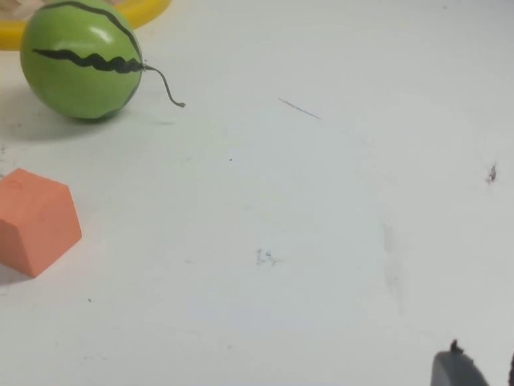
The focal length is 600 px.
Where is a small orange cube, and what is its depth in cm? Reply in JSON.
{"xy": [22, 214], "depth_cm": 28.7}
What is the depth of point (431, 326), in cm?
27.7
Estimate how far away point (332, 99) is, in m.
0.43
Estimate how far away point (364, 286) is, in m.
0.30
